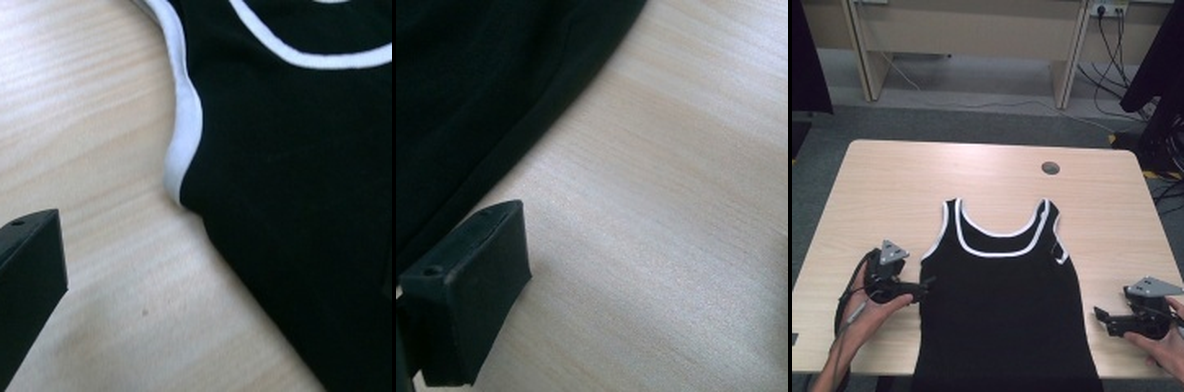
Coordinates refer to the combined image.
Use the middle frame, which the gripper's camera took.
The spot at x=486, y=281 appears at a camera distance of 72 mm.
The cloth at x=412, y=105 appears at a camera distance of 146 mm.
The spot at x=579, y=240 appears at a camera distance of 116 mm.
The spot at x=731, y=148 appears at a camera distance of 126 mm.
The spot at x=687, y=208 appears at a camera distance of 117 mm.
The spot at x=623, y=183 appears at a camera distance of 124 mm.
